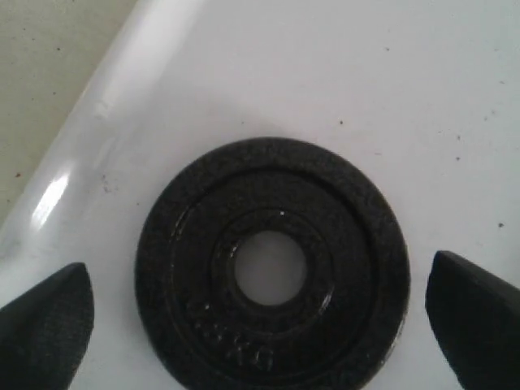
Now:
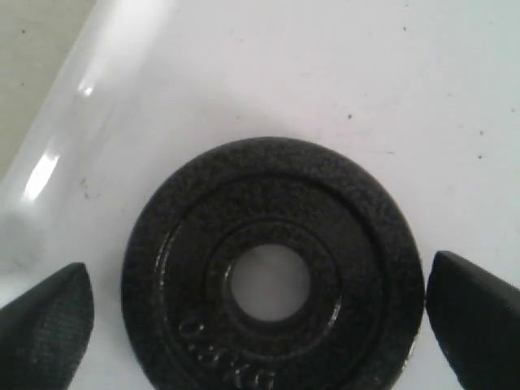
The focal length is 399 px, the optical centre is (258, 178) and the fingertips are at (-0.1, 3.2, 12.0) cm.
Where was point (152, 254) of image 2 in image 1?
[164, 237]
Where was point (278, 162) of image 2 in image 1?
[277, 158]
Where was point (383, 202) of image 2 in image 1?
[371, 193]
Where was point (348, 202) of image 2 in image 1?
[339, 194]
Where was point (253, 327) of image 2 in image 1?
[255, 307]
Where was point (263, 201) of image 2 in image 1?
[264, 192]
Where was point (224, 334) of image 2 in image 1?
[228, 312]
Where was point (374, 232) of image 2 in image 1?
[363, 220]
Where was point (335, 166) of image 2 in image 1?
[328, 162]
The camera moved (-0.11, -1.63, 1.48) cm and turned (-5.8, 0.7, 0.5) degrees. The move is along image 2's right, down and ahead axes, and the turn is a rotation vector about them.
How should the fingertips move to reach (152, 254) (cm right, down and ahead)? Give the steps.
Match in image 1: (164, 237)
Lens distortion: small
Corrected for the turn = (164, 237) rotated by (5.8, -0.7, -0.5) degrees = (160, 197)
Shift in y = 197 − 254 = -57 px
Pixels from centre = 197 − 178 = 19 px
Depth = (focal length × move down − pixels from centre × move ahead) ÷ shift = (399 × (-1.63) − 19 × 1.48) ÷ (-57) = (-650.37 − 28.12) ÷ (-57) = -678.49 ÷ (-57) = 11.9 cm
Right of the camera = (x − centre x) × depth ÷ focal length = (152 − 258) × 11.9 ÷ 399 = -3.2 cm
Down from the camera = (y − centre y) × depth ÷ focal length = (254 − 178) × 11.9 ÷ 399 = 2.3 cm
From the fingertips = (right, down, depth) − fingertips = (-3.2, 2.3, 11.9) − (-0.1, 3.2, 12.0) = (-3.1, -0.9, -0.1) cm
Is that point where the fingertips would close? maybe
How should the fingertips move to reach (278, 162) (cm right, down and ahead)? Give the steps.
Match in image 1: (277, 158)
Lens distortion: small
Corrected for the turn = (277, 158) rotated by (5.8, -0.7, -0.5) degrees = (272, 117)
Shift in y = 117 − 162 = -45 px
Pixels from centre = 117 − 178 = -61 px
Depth = (focal length × move down − pixels from centre × move ahead) ÷ shift = (399 × (-1.63) − (-61) × 1.48) ÷ (-45) = (-650.37 − (-90.28)) ÷ (-45) = -560.09 ÷ (-45) = 12.4 cm
Right of the camera = (x − centre x) × depth ÷ focal length = (278 − 258) × 12.4 ÷ 399 = 0.6 cm
Down from the camera = (y − centre y) × depth ÷ focal length = (162 − 178) × 12.4 ÷ 399 = -0.5 cm
From the fingertips = (right, down, depth) − fingertips = (0.6, -0.5, 12.4) − (-0.1, 3.2, 12.0) = (0.7, -3.7, 0.4) cm
Is that point where the fingertips would close? no
